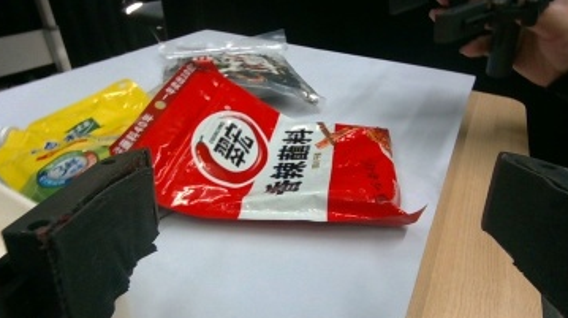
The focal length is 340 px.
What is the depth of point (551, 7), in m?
0.278
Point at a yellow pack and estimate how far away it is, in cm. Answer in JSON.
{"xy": [46, 152], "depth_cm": 27.3}
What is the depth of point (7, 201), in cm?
18.5
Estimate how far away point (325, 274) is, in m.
0.208
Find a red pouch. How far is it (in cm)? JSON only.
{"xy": [249, 165], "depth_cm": 28.0}
